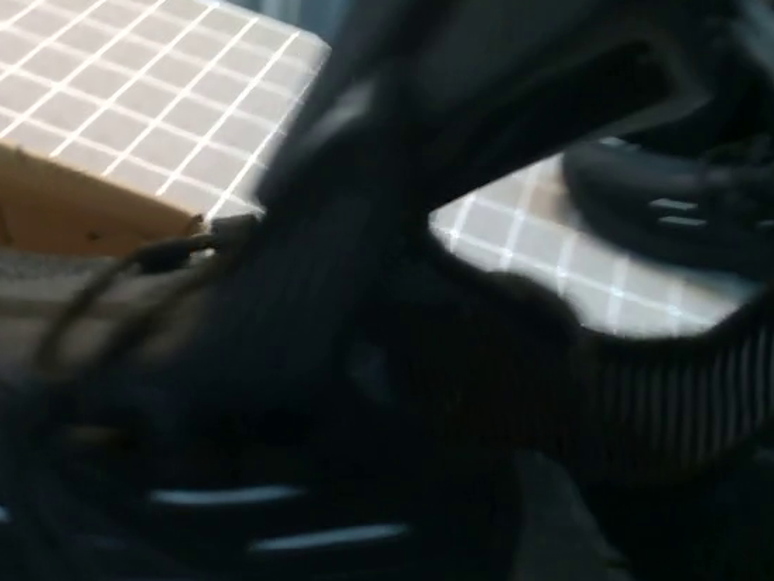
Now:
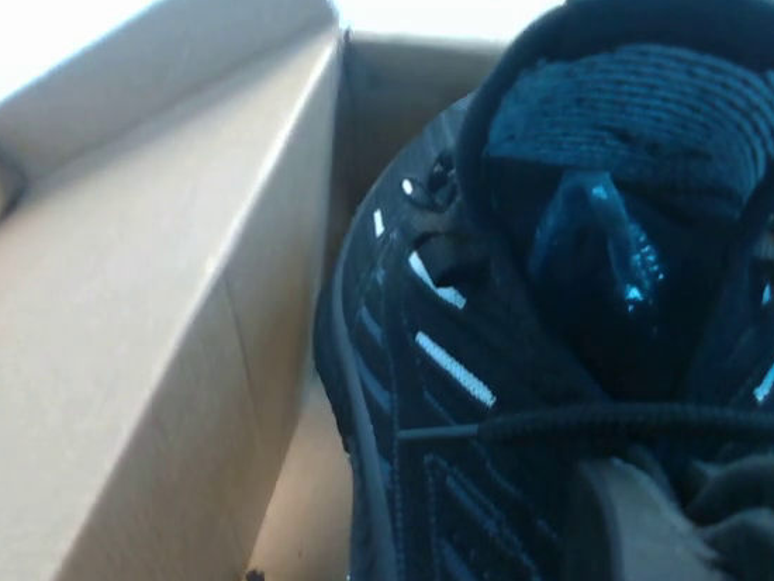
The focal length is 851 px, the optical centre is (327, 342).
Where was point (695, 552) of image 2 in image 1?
on the gripper
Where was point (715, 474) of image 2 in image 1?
on the gripper
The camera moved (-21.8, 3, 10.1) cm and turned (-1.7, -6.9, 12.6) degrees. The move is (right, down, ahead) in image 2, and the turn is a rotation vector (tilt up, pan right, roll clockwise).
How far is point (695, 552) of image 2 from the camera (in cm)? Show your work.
In image 1: it moves with the camera, so can't triangulate
Depth ≈ 8.6 cm
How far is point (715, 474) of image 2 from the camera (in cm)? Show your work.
In image 1: it moves with the camera, so can't triangulate
Depth ≈ 10.6 cm
